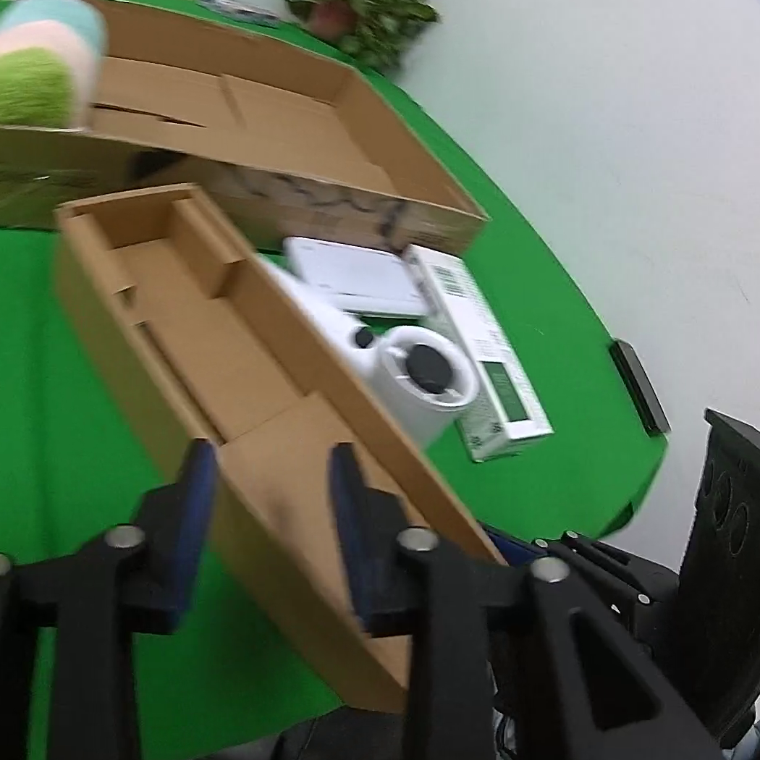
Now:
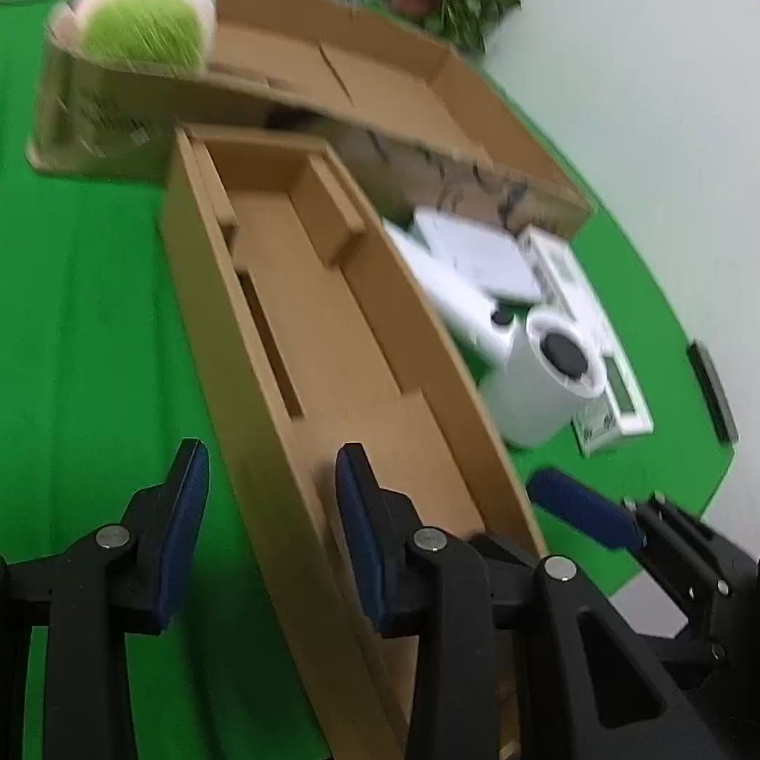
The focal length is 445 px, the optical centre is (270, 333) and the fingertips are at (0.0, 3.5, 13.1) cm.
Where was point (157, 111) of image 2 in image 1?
[41, 163]
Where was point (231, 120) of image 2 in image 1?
[104, 168]
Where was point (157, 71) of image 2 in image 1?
[35, 129]
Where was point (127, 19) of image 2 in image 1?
[5, 82]
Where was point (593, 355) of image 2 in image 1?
[463, 367]
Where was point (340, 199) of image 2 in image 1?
[210, 237]
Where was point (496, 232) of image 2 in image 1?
[378, 252]
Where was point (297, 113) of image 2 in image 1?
[168, 155]
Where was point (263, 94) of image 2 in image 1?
[134, 142]
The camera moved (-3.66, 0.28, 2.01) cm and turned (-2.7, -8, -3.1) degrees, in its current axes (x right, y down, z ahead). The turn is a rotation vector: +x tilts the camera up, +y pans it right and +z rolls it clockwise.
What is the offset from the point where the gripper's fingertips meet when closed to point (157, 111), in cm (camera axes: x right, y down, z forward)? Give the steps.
Same point in image 1: (41, 163)
Lens distortion: too large to triangulate
Depth ≈ 19.4 cm
Right of the camera ≈ -5.6 cm
Down from the camera ≈ -10.9 cm
Offset = (right, down, depth) - fingertips = (-5.6, -10.9, 19.4) - (0.0, 3.5, 13.1) = (-5.6, -14.4, 6.3) cm
Between the fingers? no
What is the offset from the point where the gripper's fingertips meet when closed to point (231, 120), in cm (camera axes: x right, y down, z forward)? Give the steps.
Same point in image 1: (104, 168)
Lens distortion: too large to triangulate
Depth ≈ 20.7 cm
Right of the camera ≈ -2.0 cm
Down from the camera ≈ -10.8 cm
Offset = (right, down, depth) - fingertips = (-2.0, -10.8, 20.7) - (0.0, 3.5, 13.1) = (-2.0, -14.3, 7.6) cm
Between the fingers? no
